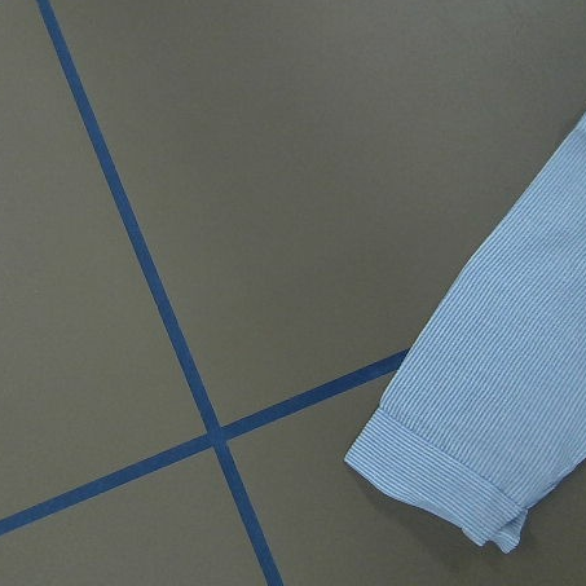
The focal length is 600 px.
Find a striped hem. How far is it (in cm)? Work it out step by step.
Location: (393, 457)
Edges: (424, 509), (457, 461)
Size in pixels = √((457 - 424)² + (509 - 461)²) = 58 px
Actual size ≈ 3.7 cm
Depth = focal length × actual size / size in pixels = 600 × 3.7 / 58 = 38.3 cm
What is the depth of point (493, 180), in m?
0.426
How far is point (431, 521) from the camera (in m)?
0.396
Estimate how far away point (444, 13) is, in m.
0.451
